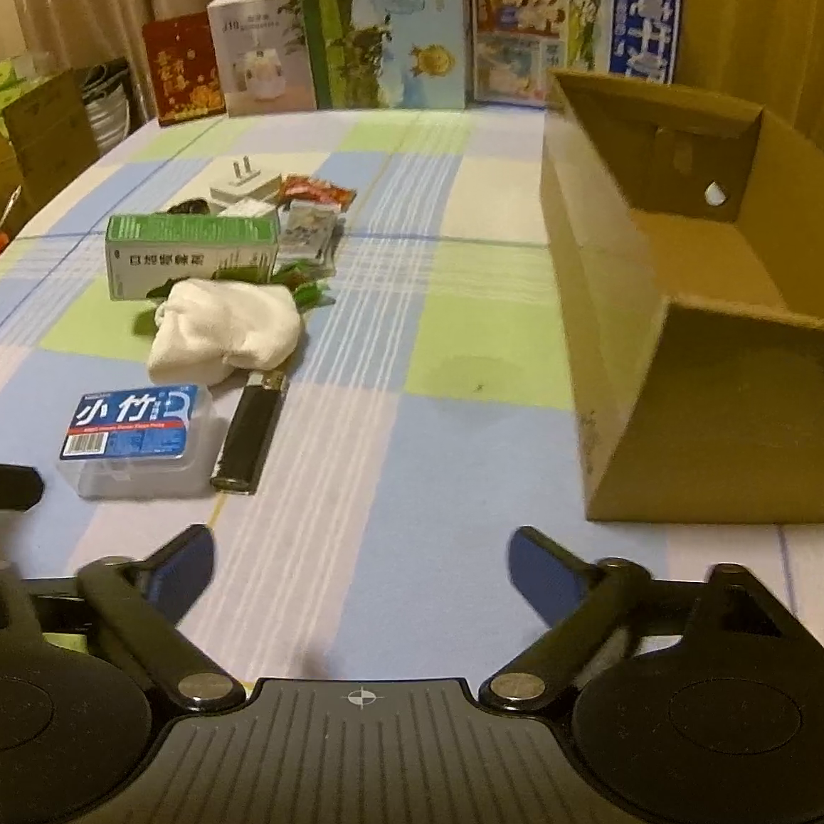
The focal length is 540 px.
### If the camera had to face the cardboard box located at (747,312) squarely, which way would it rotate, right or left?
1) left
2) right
2

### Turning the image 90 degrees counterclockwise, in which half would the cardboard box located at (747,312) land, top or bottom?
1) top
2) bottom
1

